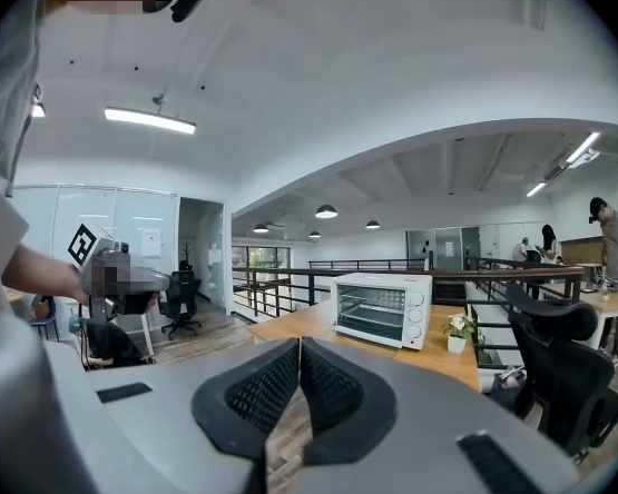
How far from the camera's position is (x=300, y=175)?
7.121 ft

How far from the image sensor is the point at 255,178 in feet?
9.823

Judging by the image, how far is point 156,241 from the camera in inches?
89.96

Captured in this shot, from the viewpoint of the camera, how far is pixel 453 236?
15.961ft

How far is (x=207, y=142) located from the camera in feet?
8.943

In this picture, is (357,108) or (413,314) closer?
(413,314)

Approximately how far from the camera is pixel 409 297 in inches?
22.01

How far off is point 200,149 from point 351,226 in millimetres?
5523

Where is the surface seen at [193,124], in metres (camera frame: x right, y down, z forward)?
(-1.443, -1.579, 1.594)

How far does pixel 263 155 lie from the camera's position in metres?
2.864

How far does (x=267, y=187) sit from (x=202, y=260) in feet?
10.026

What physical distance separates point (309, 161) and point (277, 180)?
64.8 centimetres

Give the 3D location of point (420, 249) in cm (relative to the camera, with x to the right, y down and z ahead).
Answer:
(419.1, 7.0, 566.3)

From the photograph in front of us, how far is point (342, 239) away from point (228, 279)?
477.3 centimetres

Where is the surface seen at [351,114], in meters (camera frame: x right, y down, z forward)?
(0.501, -1.567, 1.664)

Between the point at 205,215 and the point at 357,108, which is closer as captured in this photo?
the point at 357,108

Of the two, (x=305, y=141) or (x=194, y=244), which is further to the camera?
(x=194, y=244)

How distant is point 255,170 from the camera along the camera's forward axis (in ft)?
9.910

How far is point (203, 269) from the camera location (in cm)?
409.8

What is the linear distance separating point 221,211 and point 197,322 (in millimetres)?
2295

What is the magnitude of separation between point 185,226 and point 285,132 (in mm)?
3777

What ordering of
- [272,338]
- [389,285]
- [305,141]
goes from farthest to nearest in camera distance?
1. [305,141]
2. [272,338]
3. [389,285]

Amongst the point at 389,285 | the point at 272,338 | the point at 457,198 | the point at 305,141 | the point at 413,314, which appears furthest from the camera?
the point at 457,198
